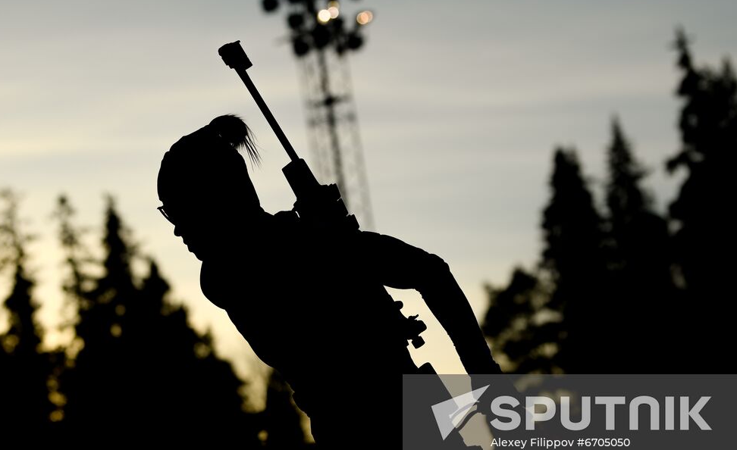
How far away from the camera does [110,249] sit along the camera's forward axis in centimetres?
5451

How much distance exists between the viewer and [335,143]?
2604cm

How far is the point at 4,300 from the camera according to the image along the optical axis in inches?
2130

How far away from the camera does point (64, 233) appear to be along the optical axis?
55887mm

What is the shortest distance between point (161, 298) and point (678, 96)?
96.7 feet

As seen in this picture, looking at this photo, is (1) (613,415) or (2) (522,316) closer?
(1) (613,415)

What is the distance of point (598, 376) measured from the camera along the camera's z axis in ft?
146

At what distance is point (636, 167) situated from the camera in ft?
216

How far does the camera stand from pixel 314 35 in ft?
87.3

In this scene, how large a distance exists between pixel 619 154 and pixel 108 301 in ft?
116

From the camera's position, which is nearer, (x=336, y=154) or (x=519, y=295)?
(x=336, y=154)

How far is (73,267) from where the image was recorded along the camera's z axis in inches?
2164

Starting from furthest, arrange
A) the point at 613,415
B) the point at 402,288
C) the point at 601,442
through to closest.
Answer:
1. the point at 613,415
2. the point at 601,442
3. the point at 402,288

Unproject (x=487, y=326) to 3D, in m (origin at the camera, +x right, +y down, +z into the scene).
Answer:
(7.40, 6.32, 59.57)

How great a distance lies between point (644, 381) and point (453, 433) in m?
39.2

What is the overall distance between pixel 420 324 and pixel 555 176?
5289 cm

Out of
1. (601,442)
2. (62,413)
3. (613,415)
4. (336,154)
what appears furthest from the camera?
(62,413)

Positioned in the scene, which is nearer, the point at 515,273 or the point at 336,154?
the point at 336,154

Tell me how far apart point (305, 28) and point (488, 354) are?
23.9 meters

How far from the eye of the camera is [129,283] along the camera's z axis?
53.4 metres

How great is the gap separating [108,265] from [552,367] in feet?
85.7

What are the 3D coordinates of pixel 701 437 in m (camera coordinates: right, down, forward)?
(12.54, 8.00, 36.28)

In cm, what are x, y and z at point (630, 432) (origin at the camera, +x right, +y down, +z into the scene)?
(686, 543, 2523)
